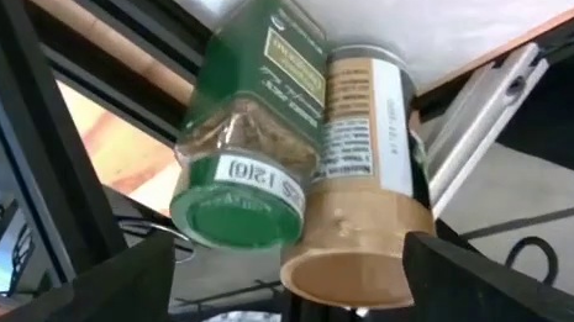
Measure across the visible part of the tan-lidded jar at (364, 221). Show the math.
Actual span ≈ 11.7 cm
Endpoints: (344, 307), (401, 62)
Span in the image = √((401 − 344)² + (307 − 62)²) = 252 px
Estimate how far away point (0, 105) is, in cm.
12.3
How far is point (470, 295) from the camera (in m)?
0.078
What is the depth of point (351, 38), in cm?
19.1
